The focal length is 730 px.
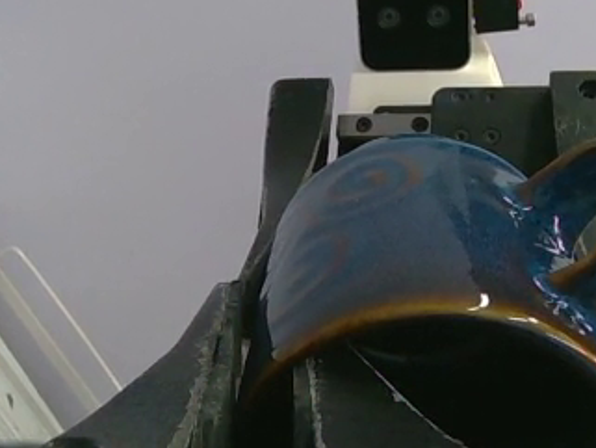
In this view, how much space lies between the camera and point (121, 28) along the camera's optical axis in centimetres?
79.6

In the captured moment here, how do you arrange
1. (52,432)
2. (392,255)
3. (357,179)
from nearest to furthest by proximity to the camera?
(52,432) < (392,255) < (357,179)

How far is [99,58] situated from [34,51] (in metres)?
0.077

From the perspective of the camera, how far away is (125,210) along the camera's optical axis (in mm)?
831

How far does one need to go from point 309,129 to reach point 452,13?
75mm

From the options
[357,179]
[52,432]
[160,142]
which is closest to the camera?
[52,432]

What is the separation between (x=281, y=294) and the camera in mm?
118

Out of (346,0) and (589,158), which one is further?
(346,0)

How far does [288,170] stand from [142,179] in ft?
2.065

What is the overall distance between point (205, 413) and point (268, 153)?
0.141m

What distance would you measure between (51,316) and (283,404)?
81.4 cm

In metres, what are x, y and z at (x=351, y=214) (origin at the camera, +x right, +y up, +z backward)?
(0.009, 0.002, -0.123)

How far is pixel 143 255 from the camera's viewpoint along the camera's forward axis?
837 mm

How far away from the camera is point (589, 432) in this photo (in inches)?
4.52

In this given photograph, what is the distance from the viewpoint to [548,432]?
0.116 meters

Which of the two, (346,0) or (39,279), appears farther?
(39,279)

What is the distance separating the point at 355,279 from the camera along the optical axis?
10.9cm

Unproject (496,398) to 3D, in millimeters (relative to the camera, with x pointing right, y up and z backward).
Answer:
(31, -27, -114)

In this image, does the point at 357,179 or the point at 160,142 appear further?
the point at 160,142

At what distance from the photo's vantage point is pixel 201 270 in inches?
32.76

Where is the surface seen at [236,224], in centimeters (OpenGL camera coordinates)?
(-6.8, 0.1, -81.7)

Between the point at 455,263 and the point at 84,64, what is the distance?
771 mm

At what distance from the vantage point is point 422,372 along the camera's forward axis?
112 millimetres
